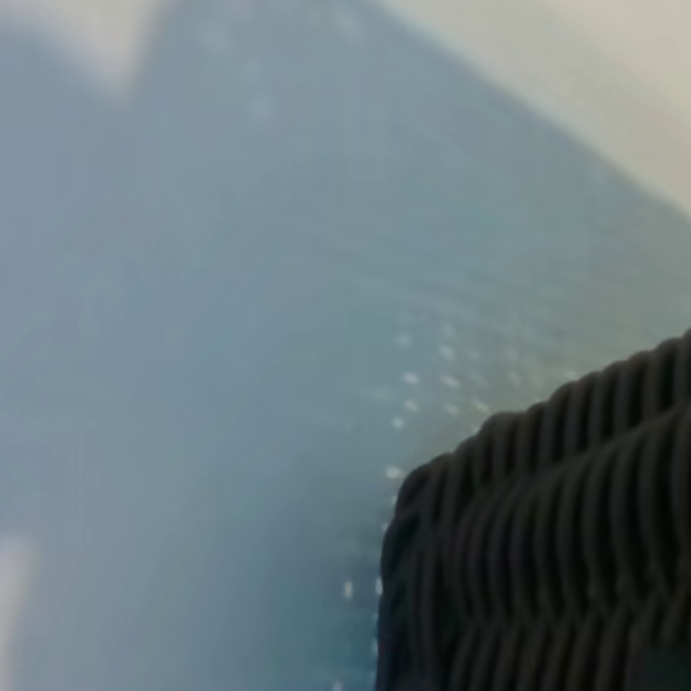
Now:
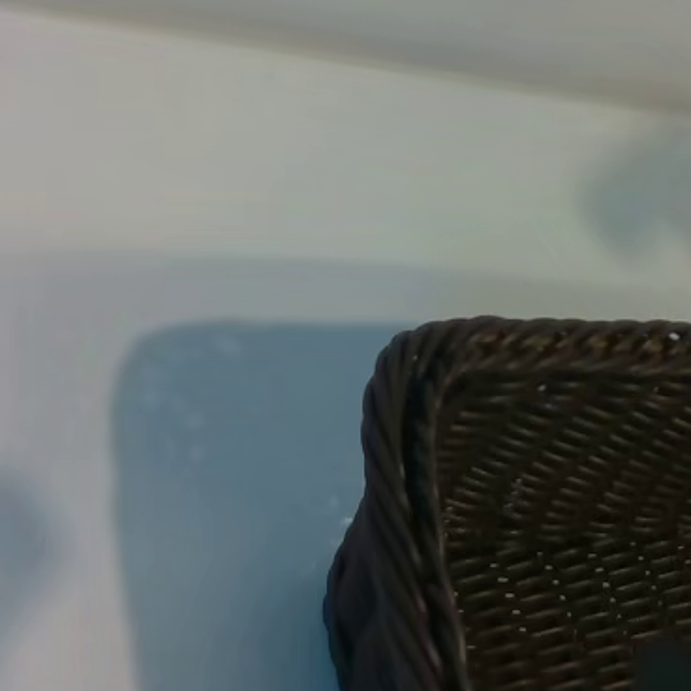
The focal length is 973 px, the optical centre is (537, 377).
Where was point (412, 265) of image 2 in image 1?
[594, 178]
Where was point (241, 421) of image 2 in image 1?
[282, 365]
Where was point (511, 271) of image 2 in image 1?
out of view
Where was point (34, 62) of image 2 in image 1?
out of view
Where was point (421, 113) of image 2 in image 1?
out of view
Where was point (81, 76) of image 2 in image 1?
out of view
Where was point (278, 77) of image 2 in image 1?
out of view
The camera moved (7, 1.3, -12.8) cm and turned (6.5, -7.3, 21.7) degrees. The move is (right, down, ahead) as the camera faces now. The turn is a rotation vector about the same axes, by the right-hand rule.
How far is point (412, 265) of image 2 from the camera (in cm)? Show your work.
Same point in image 1: (594, 178)
Lens distortion: small
Without the rotation = (594, 178) rotated by (-6.5, 7.3, -21.7) degrees = (658, 257)
Shift in x = 658 - 412 = 246 px
Pixels from centre = 658 - 537 = 121 px
Depth = (focal length × move right - pixels from centre × move ahead) / shift = (973 × 7 - 121 × (-12.8)) / 246 = (6811 - (-1548.8)) / 246 = 8359.8 / 246 = 34.0 cm
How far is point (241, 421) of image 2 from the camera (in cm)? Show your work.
Same point in image 1: (282, 365)
Lens distortion: small
Without the rotation = (282, 365) rotated by (-6.5, 7.3, -21.7) degrees = (440, 543)
Shift in x = 440 - 241 = 199 px
Pixels from centre = 440 - 537 = -97 px
Depth = (focal length × move right - pixels from centre × move ahead) / shift = (973 × 7 - (-97) × (-12.8)) / 199 = (6811 - 1241.6) / 199 = 5569.4 / 199 = 28.0 cm
